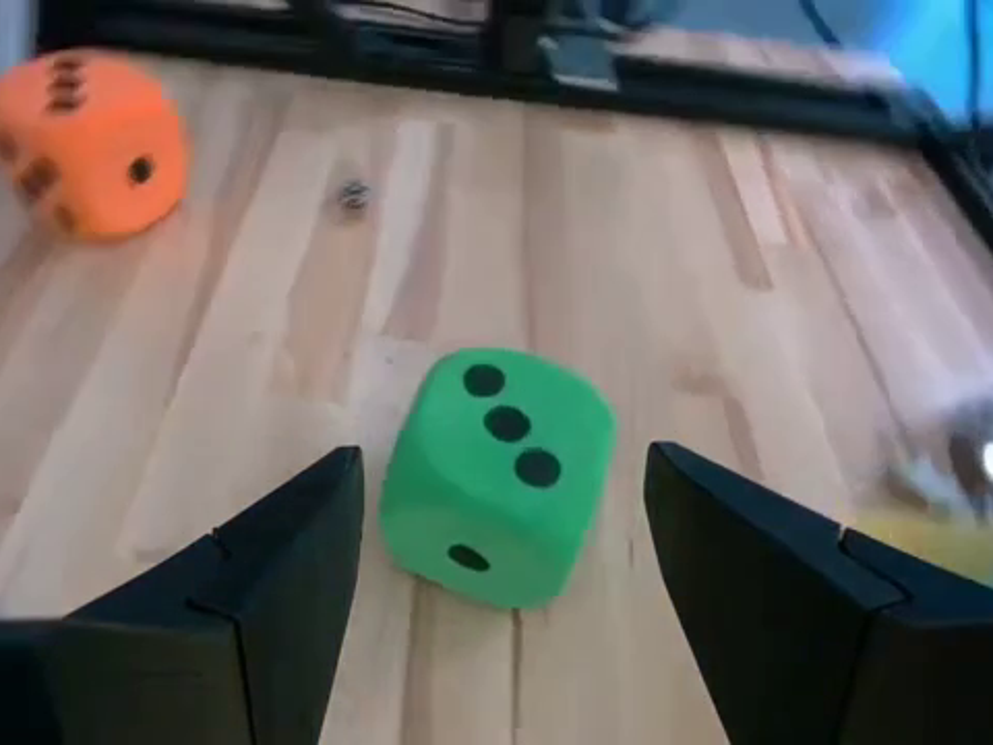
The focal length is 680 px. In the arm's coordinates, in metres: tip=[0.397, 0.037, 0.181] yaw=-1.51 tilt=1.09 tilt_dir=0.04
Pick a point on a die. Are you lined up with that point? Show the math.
Die: at (497, 466)
Going straight down, the gripper lands: below the image
Error right in the image ≈ 0.010 m
Error up in the image ≈ 0.078 m
Image right, in the arm's axes = (cos(yaw), sin(yaw)) = (cos(-1.51), sin(-1.51)) = (0.061, -0.998)
Image up, in the arm's axes = (-sin(yaw), cos(yaw)) = (0.998, 0.061)
Move = error right · image right + error up · image up = 0.010 · (0.061, -0.998) + 0.078 · (0.998, 0.061) = (0.078, -0.005) m
Goal = tip + move = (0.397, 0.037) + (0.078, -0.005) = (0.475, 0.032) m
Distance to move = √(0.078² + (-0.005)²) = 0.078 m
Lined up (within 0.02 m)? 0.078 ≥ 0.02, so no
